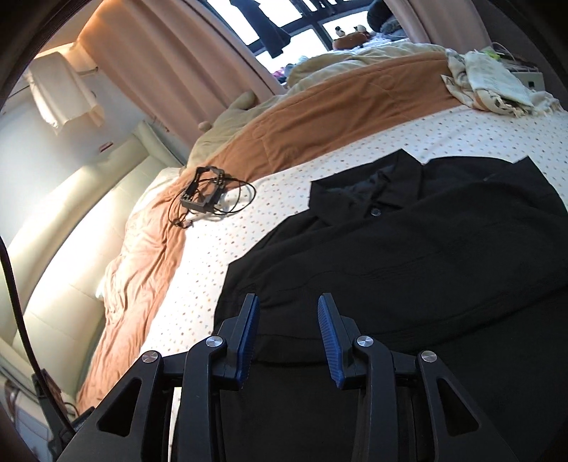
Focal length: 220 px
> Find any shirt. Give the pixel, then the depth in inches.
(408, 249), 8.1in
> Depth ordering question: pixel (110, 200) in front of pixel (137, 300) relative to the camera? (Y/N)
N.
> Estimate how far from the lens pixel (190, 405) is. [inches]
1.8in.
